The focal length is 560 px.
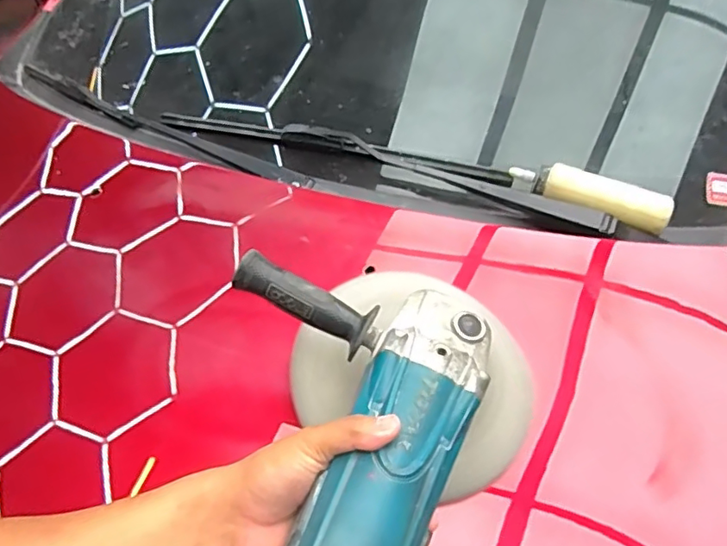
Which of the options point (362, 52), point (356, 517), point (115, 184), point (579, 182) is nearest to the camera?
point (356, 517)

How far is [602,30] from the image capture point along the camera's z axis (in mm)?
1733

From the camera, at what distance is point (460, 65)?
1837 mm

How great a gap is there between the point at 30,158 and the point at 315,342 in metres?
1.095

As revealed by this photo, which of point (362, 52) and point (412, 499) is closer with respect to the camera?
point (412, 499)

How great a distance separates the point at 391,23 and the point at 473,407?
26.20 inches

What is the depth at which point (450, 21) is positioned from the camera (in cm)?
173.6

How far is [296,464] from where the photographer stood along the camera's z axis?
367mm

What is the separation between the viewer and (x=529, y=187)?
0.738 m

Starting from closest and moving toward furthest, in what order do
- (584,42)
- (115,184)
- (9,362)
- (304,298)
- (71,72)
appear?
1. (304,298)
2. (71,72)
3. (9,362)
4. (584,42)
5. (115,184)

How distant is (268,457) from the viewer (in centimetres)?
37.3

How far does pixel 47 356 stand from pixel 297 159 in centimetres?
120.9

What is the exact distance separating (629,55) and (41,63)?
160.8cm

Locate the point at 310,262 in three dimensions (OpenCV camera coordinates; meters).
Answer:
(-0.063, -0.012, 0.663)

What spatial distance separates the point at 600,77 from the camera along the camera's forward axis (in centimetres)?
180.1

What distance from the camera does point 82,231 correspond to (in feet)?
7.102

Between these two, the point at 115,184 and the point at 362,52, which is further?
the point at 115,184

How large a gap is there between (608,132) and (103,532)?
1600mm

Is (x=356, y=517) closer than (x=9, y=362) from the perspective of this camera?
Yes

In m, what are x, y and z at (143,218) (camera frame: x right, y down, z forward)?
(-0.870, -0.215, 2.187)

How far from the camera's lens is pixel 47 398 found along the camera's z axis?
61.97 inches

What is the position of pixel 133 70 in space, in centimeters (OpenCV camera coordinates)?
(-45.0, -39.6, 107.7)

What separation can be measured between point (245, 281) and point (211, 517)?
0.577ft
